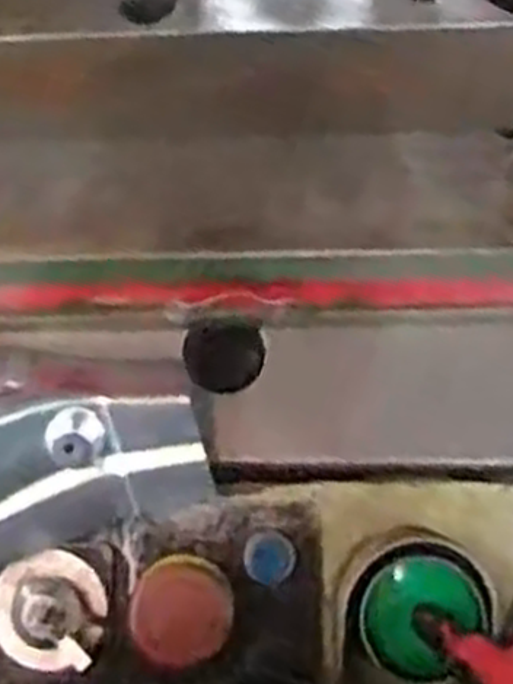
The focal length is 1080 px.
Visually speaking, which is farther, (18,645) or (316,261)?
(18,645)

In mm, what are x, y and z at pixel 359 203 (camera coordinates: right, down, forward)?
(53, -72, 558)

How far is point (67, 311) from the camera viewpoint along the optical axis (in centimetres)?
63.2

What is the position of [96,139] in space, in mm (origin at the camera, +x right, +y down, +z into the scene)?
(-77, -98, 514)

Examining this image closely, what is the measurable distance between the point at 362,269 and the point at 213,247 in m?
0.08

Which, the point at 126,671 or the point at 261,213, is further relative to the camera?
the point at 126,671

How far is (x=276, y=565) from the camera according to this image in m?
0.64

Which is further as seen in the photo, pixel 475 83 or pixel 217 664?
pixel 217 664

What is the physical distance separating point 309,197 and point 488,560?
25.3cm

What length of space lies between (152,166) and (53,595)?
261 millimetres

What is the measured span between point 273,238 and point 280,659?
0.849 ft

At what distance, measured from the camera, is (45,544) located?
63.9cm

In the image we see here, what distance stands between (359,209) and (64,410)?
202 millimetres

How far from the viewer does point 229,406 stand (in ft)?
2.17

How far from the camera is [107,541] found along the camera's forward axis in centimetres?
64.7

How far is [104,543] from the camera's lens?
646 mm

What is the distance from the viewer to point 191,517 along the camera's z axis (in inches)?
25.54

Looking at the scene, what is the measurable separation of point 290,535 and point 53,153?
0.27m

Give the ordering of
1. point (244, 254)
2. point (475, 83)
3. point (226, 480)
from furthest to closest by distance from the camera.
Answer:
point (226, 480)
point (244, 254)
point (475, 83)

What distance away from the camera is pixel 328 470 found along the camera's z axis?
2.059 feet

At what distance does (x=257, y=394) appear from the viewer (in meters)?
0.66

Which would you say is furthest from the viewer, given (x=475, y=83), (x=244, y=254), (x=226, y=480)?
(x=226, y=480)

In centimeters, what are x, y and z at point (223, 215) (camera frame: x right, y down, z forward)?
(-1.7, -6.4, 54.4)
